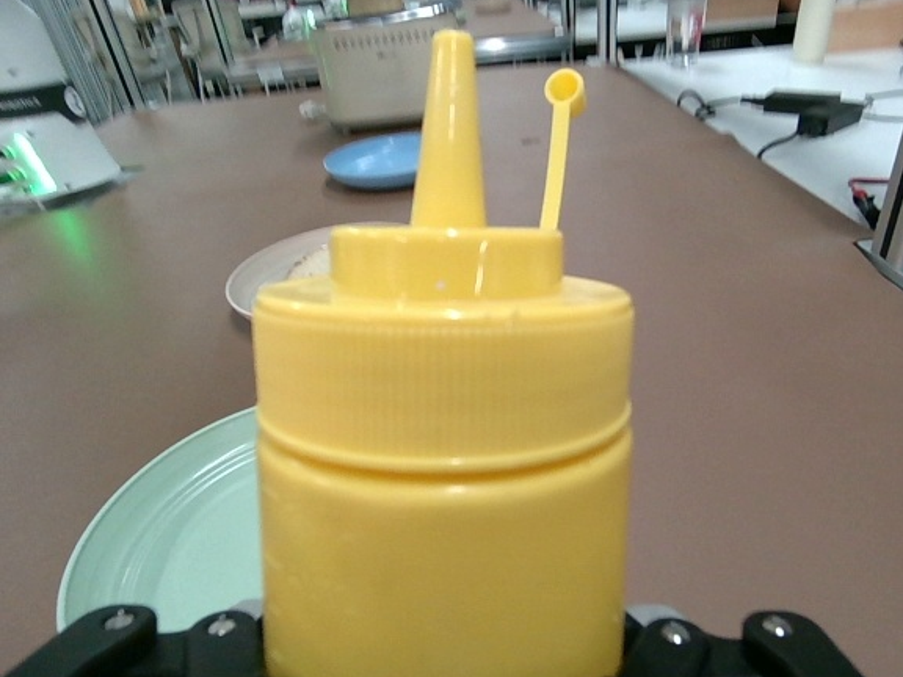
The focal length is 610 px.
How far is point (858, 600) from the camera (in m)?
0.27
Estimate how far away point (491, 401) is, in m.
0.08
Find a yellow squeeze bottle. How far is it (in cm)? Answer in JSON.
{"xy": [446, 436], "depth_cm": 7.6}
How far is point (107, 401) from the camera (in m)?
0.45
